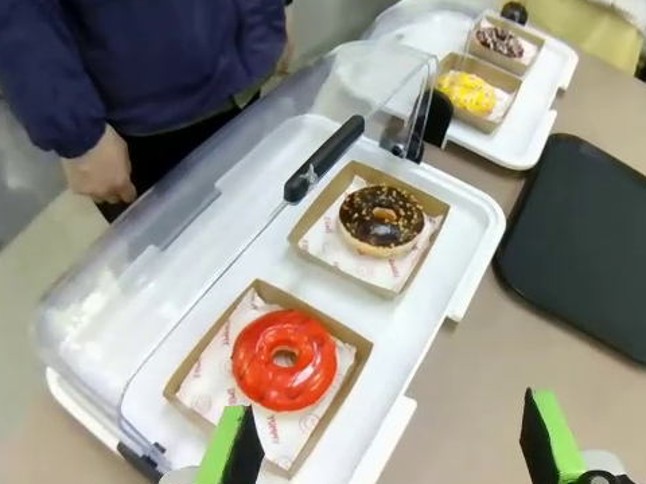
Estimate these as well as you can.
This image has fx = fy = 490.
### Please determine whether the red donut located at (281, 359) is closer to the camera than the black tray located at (594, 245).
Yes.

### Which object lies further away from the lens, the spot at (283, 359) or the spot at (242, 438)?
spot at (283, 359)

### Guess how far the spot at (579, 424) is from the lens. I need it in centimetres. Just the number.
41.4

